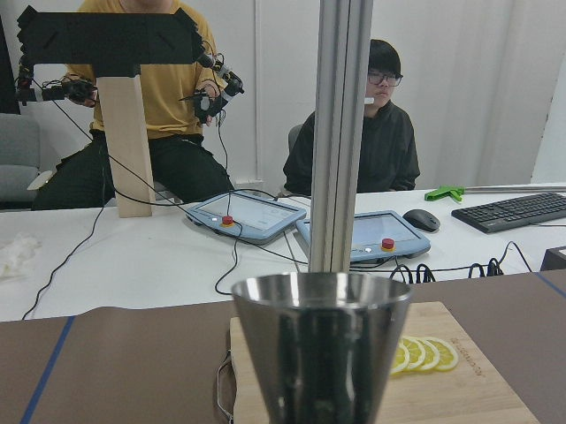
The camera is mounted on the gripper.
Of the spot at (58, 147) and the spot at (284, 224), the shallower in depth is the spot at (284, 224).
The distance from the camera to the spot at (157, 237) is 43.2 in.
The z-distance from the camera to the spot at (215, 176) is 56.5 in.
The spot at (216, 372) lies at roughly 20.7 in from the camera.
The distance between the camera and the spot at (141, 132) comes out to 44.7 in.
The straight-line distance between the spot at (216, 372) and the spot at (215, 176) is 38.5 in.
